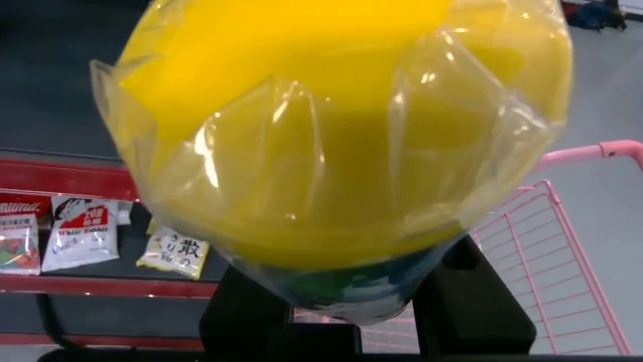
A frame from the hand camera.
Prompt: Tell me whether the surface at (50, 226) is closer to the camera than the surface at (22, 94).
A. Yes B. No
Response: B

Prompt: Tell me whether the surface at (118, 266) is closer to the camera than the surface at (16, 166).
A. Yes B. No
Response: B

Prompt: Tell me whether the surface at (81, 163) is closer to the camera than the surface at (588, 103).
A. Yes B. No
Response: A

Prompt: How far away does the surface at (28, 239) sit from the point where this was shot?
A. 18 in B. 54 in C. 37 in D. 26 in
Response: D

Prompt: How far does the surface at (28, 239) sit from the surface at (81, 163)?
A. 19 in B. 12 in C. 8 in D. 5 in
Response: A

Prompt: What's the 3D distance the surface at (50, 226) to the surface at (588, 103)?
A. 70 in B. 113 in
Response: B

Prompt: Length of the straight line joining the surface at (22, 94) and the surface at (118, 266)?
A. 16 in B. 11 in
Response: A

